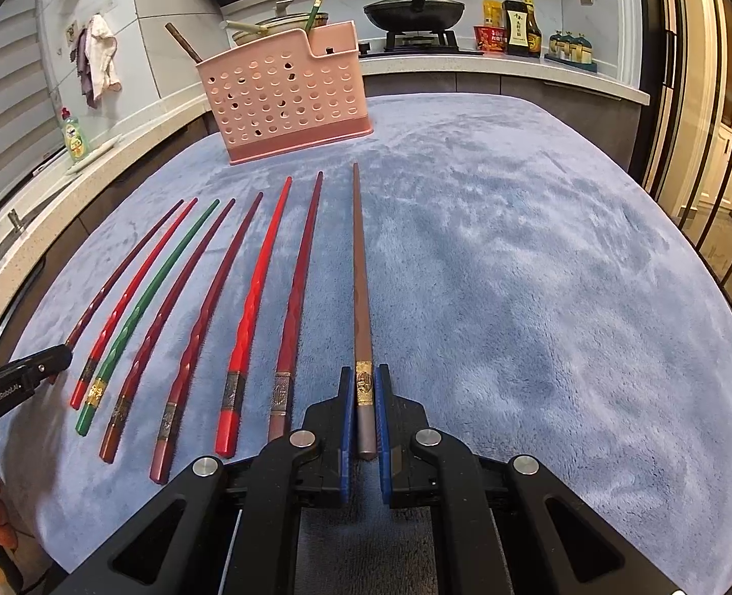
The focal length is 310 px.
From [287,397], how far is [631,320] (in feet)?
0.56

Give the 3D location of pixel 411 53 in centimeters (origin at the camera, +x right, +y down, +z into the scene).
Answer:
(12.4, -66.6, 66.2)

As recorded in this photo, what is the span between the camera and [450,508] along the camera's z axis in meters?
0.05

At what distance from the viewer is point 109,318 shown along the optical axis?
182 millimetres

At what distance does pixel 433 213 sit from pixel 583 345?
0.406ft

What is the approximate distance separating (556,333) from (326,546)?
0.418 ft

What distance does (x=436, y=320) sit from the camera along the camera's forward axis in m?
0.14

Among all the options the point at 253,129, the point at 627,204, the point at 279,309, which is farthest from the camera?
the point at 253,129

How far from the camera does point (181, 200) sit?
30.3 centimetres

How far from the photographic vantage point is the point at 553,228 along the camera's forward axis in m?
0.17

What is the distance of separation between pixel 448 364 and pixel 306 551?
9.2cm

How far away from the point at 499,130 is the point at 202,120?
0.78 metres

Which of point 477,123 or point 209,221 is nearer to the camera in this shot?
point 209,221

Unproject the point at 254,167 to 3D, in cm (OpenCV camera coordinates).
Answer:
(-12.7, -14.9, 32.3)

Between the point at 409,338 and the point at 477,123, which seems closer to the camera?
the point at 409,338

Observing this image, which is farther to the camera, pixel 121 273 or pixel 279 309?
pixel 121 273

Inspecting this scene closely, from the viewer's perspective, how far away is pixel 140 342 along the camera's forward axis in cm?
16.4

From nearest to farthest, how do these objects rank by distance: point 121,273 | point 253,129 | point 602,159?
point 121,273
point 602,159
point 253,129

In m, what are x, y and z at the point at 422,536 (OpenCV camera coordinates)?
(0.019, 0.079, 0.081)

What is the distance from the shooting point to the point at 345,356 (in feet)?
0.45

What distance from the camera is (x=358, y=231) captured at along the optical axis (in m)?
0.19

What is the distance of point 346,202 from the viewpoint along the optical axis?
0.23 m

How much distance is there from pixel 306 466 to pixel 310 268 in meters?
0.13
